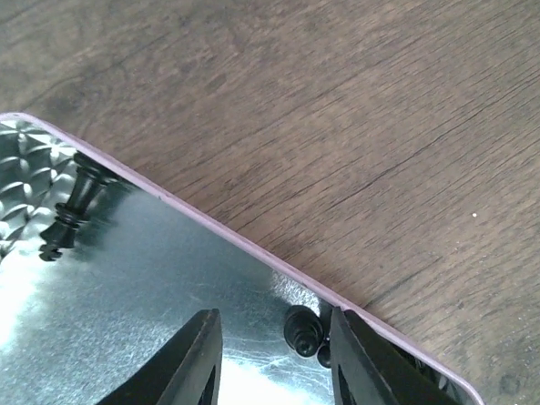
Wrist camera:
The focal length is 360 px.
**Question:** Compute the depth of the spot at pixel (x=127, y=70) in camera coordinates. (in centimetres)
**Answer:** Around 16.1 cm.

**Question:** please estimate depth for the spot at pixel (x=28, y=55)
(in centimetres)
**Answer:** Somewhere near 16.3 cm.

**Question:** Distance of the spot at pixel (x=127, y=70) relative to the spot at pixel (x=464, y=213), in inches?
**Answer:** Approximately 6.3 in.

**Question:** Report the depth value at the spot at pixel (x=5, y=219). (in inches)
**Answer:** Roughly 5.4 in.

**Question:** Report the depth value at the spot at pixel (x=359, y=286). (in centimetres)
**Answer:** Its depth is about 14.5 cm.

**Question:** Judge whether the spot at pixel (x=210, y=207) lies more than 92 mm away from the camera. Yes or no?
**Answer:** Yes

